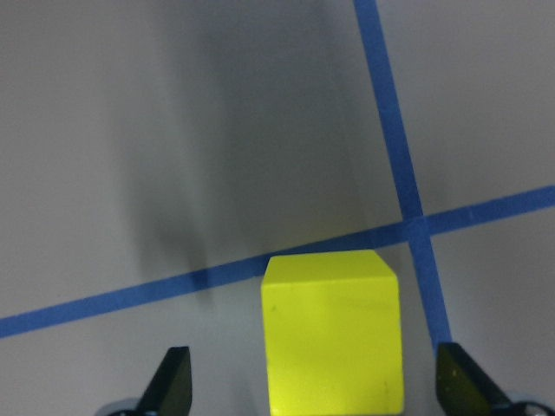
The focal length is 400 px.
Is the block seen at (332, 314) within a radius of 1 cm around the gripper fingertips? no
